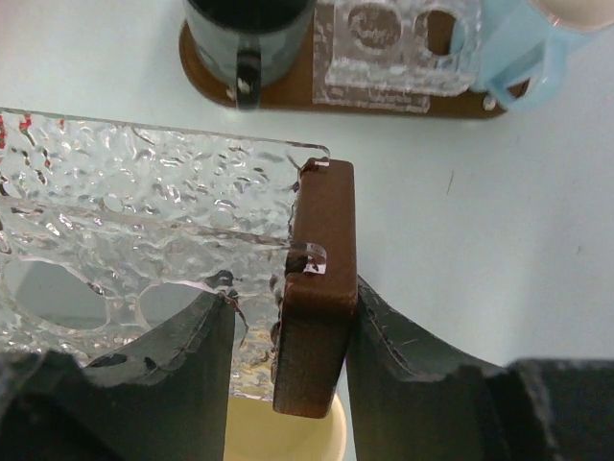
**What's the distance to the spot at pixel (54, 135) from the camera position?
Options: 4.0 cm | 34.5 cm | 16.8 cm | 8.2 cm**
16.8 cm

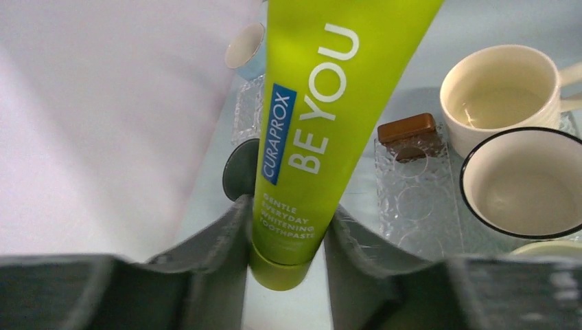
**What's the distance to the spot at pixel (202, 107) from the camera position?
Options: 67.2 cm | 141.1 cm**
67.2 cm

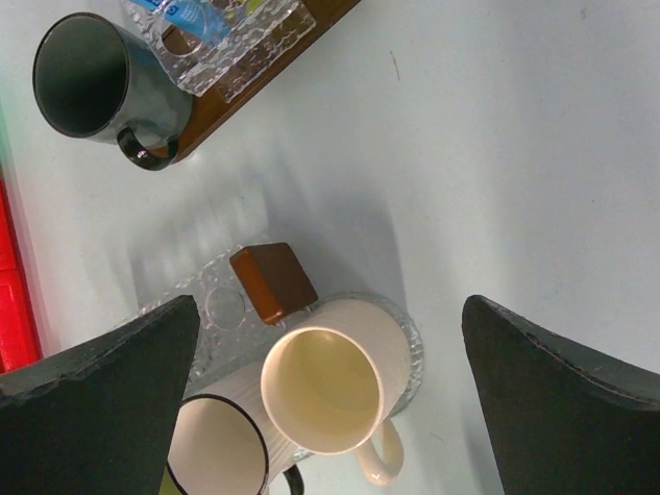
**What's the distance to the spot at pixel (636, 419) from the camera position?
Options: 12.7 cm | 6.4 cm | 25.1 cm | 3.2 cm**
6.4 cm

